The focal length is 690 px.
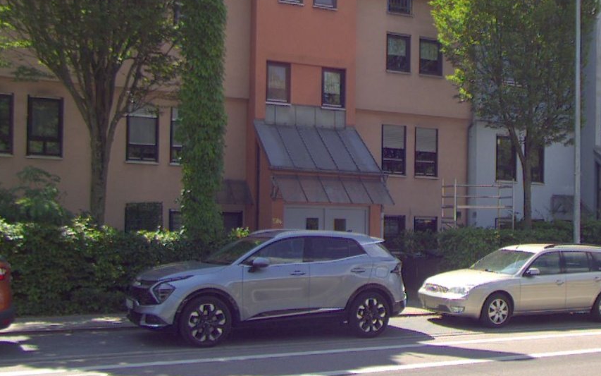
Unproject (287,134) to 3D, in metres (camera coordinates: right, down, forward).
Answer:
(-0.32, -1.36, 18.69)

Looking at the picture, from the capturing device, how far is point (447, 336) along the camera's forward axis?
10.4 m

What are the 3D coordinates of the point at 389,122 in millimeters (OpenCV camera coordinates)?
(2818, -1965, 21544)

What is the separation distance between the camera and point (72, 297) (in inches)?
510

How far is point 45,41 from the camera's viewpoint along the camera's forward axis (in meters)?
12.4

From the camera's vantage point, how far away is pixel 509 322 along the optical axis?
1240 centimetres

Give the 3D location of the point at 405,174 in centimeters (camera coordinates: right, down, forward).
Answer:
(331, -41, 2152)

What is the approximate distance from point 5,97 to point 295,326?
10768 millimetres

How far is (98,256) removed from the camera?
1328 cm

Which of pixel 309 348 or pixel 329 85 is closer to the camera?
pixel 309 348

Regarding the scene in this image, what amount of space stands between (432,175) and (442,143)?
1.03 metres

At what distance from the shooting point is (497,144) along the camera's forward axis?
89.9 ft

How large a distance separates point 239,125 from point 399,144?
513 centimetres

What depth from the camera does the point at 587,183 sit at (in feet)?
74.2

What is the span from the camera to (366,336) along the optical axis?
10.9m

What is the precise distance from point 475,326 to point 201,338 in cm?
483

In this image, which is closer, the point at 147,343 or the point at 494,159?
the point at 147,343

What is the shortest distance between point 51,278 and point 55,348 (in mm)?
3597

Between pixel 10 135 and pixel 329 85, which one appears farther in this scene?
pixel 329 85

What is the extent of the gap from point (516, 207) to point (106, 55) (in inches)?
559

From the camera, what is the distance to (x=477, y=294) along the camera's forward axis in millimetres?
12139

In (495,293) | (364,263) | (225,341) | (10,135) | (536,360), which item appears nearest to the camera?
(536,360)

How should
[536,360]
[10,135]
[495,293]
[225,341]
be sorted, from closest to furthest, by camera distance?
[536,360] → [225,341] → [495,293] → [10,135]
